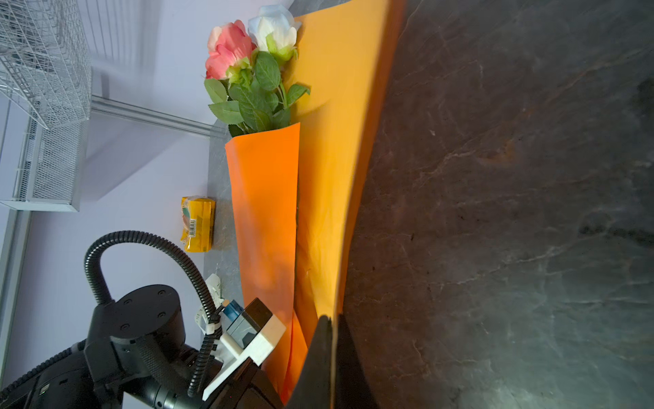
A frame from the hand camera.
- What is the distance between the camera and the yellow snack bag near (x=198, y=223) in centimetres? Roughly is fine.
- 62 centimeters
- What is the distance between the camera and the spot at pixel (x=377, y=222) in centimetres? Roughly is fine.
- 21 centimeters
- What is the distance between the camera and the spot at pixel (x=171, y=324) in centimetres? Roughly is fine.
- 22 centimeters
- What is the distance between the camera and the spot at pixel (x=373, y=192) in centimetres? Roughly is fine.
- 21 centimeters
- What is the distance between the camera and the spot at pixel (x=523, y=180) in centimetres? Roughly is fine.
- 13 centimeters
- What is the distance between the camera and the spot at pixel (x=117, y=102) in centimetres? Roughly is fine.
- 66 centimeters
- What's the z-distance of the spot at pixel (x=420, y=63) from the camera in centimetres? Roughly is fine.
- 18 centimeters
